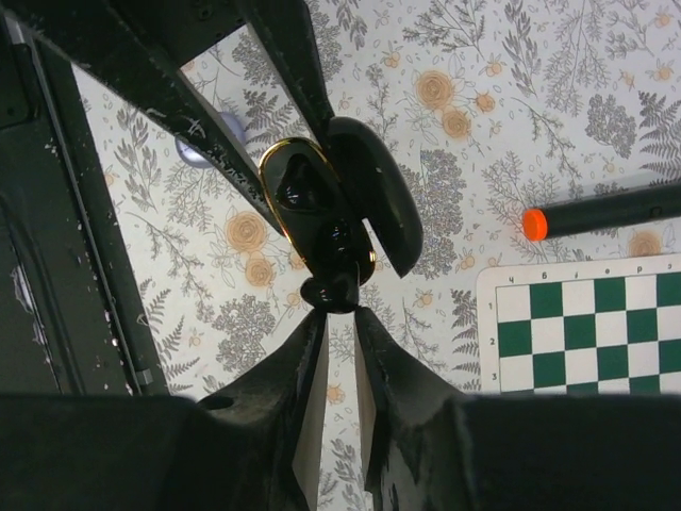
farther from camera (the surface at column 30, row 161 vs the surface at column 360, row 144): the surface at column 30, row 161
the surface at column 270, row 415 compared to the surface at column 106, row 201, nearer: the surface at column 270, row 415
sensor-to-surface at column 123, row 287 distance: 17 inches
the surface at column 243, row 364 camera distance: 18 inches
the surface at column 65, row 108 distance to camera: 17 inches
